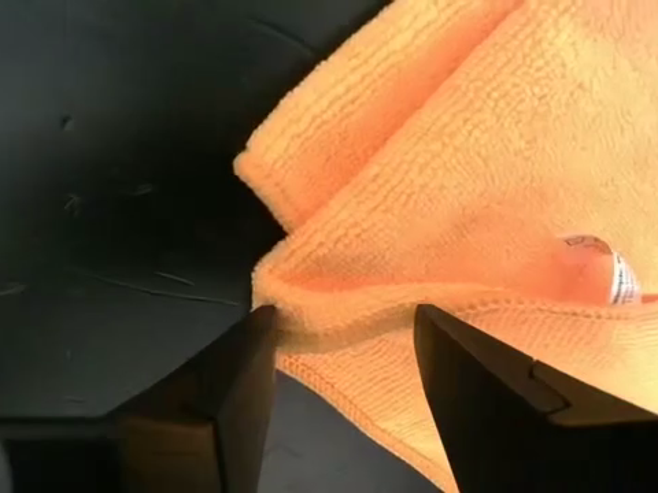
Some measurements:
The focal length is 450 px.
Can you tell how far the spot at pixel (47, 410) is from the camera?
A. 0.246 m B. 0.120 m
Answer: B
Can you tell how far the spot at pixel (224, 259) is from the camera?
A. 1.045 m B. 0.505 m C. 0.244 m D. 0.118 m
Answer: D
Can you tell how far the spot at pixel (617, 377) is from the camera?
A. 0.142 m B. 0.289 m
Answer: A
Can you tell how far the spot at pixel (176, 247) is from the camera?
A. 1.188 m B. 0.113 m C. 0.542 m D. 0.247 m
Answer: B
